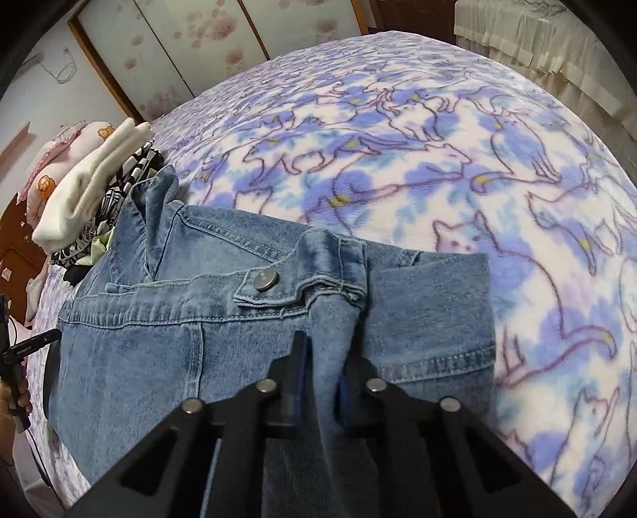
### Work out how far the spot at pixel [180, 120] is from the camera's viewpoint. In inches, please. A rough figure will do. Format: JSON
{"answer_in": 27}

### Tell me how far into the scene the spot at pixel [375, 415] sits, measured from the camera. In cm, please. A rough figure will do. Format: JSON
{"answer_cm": 6}

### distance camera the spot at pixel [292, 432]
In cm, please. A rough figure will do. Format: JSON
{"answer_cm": 6}

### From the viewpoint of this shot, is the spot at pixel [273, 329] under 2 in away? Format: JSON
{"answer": false}

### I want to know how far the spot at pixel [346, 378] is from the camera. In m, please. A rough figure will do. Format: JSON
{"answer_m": 0.08}

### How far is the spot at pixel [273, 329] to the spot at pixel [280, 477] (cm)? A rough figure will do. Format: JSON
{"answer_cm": 8}

